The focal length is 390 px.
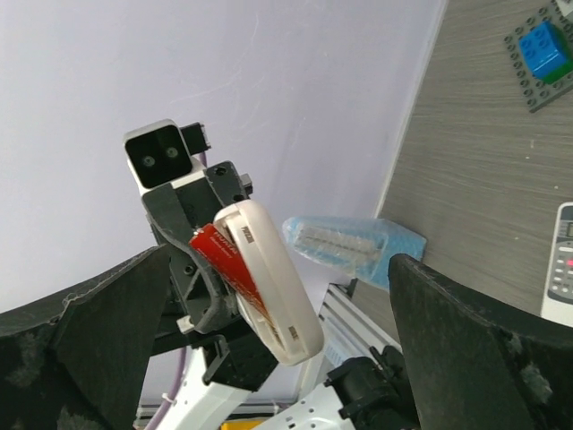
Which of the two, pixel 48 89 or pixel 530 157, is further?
pixel 48 89

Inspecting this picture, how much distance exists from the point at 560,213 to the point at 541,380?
1.441ft

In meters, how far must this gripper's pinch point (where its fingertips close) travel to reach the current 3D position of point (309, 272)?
0.656

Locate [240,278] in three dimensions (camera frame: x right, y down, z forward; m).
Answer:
(-0.015, 0.020, 0.124)

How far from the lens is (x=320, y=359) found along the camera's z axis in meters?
0.794

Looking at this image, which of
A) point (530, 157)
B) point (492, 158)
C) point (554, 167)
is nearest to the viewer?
point (554, 167)

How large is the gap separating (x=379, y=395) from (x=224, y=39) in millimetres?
561

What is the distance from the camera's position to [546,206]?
1.475ft

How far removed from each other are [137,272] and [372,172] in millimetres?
711

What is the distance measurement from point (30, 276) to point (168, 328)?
1.359 ft

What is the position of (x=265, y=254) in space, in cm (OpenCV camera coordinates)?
(-0.6, 1.2, 11.4)

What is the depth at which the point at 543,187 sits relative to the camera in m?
0.456

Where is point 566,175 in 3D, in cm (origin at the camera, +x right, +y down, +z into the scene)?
(31.7, -4.5, 43.6)

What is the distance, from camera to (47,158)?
22.42 inches

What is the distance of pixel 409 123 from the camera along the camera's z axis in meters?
0.694

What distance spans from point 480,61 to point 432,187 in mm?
198

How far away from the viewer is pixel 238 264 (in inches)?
4.88

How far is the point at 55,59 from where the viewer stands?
1.773 feet

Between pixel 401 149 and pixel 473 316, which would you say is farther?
pixel 401 149

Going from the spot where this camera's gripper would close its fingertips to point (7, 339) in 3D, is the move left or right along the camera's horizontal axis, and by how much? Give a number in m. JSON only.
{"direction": "left", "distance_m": 0.043}

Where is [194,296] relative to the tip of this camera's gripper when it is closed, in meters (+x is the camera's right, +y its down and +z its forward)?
(-0.052, 0.032, 0.086)

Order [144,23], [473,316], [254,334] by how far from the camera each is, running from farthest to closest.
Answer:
1. [144,23]
2. [254,334]
3. [473,316]

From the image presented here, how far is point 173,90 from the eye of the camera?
0.609 metres

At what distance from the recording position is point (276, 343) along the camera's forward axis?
0.122 m

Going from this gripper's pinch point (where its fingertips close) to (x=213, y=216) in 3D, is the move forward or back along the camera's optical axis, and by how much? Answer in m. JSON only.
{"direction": "forward", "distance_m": 0.116}

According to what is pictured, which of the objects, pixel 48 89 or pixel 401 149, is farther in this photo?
pixel 401 149

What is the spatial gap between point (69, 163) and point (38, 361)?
0.593m
